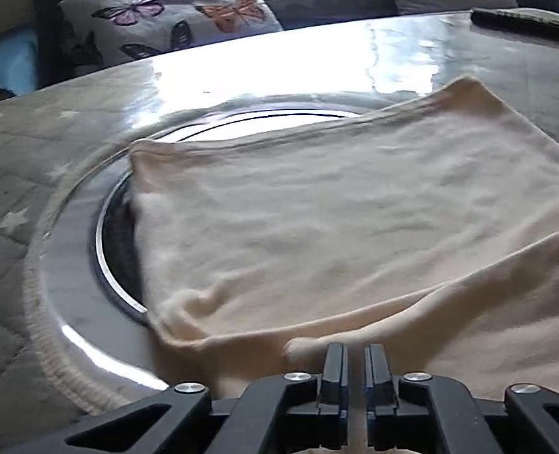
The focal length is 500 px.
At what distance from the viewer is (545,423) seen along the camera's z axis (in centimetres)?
7.3

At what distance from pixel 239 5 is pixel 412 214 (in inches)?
56.75

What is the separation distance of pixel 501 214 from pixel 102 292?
223 mm

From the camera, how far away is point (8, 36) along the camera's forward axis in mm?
1427

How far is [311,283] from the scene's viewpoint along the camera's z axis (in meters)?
0.23

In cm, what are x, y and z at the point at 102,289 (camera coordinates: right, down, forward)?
(-9.5, 3.2, 25.0)

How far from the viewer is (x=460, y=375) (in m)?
0.17

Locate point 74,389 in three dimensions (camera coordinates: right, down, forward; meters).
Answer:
(-0.091, 0.069, 0.194)

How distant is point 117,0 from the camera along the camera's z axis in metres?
1.39

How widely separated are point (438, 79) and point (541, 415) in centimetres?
40.8

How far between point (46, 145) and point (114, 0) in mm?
1231

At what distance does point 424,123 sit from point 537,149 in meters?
0.09

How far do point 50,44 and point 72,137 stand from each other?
54.36 inches

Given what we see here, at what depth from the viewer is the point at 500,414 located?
0.284ft

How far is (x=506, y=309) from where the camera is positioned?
18.9cm

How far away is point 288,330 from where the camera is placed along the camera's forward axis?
0.616ft

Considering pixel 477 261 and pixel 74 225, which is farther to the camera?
pixel 74 225

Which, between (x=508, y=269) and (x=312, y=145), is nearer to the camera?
(x=508, y=269)

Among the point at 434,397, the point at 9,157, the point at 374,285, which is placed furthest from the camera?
the point at 9,157

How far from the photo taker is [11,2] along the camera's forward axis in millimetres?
1573

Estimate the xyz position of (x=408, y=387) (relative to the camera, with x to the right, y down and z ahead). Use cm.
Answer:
(2.9, 3.7, 10.6)

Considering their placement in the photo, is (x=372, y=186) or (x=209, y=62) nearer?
(x=372, y=186)

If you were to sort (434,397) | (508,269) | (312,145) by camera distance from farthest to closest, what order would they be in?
(312,145) → (508,269) → (434,397)
